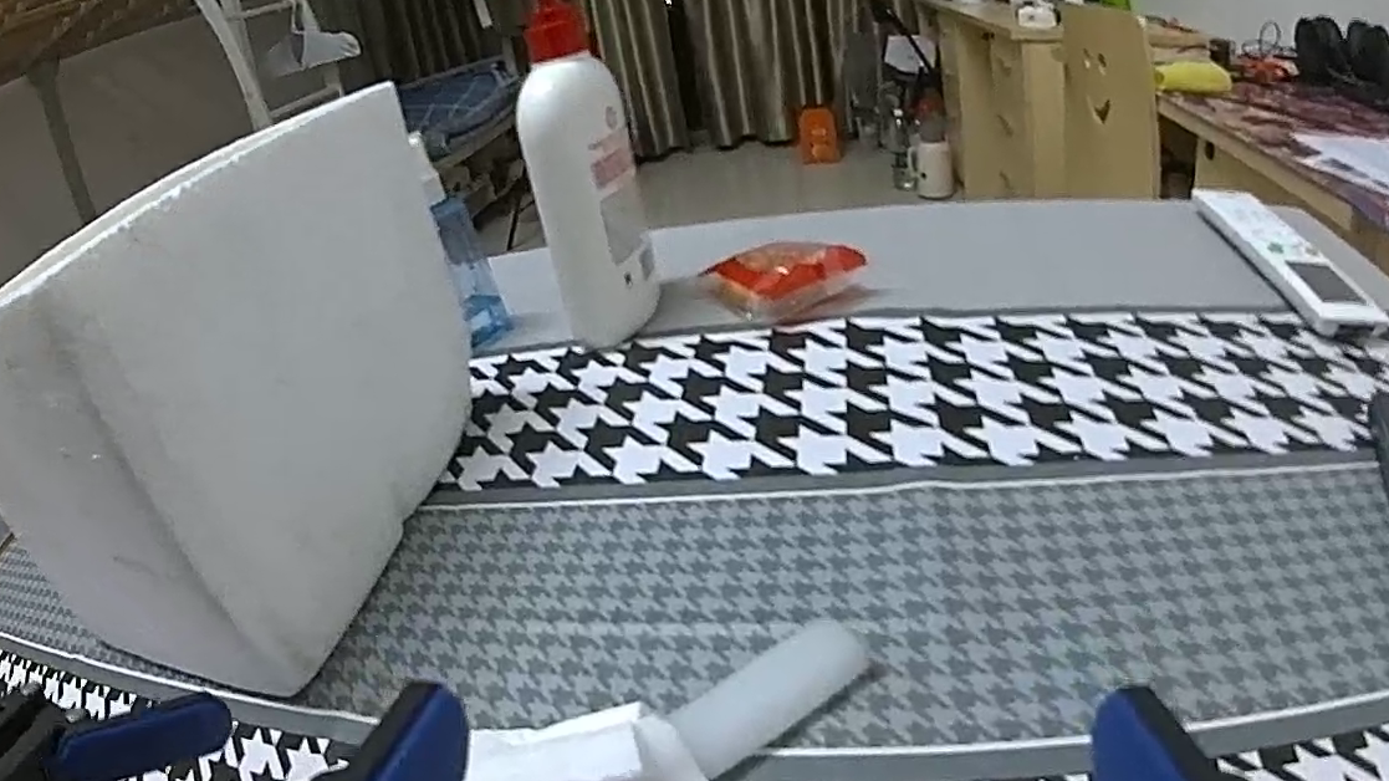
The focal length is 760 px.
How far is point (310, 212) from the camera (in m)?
0.208
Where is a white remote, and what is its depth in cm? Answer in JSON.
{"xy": [1264, 239], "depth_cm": 35.9}
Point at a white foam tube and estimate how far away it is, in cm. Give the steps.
Pixel: (780, 688)
Opposite edges: (751, 660), (794, 726)
Size in pixels = √((794 − 751)² + (726 − 660)²) = 79 px
Real size ≈ 2.1 cm
Depth = focal length × real size / size in pixels = 760 × 2.1 / 79 = 20.2 cm
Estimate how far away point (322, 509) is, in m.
0.224
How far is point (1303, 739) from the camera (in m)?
0.157
